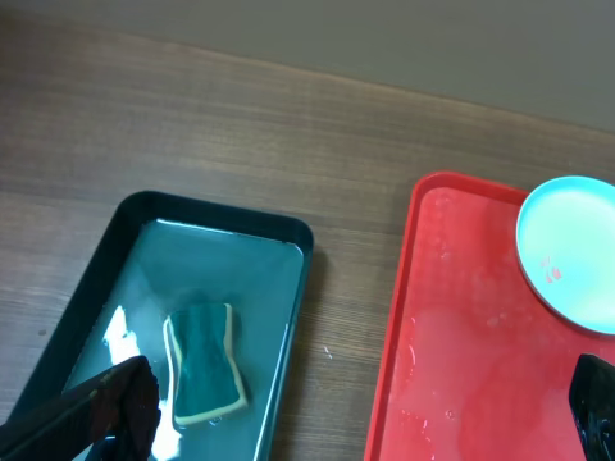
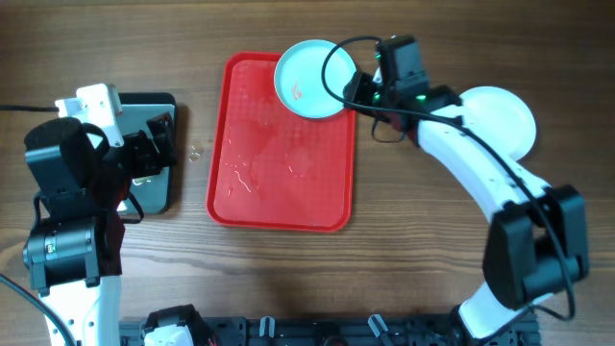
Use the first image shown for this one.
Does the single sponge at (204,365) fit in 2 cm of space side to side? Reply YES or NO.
NO
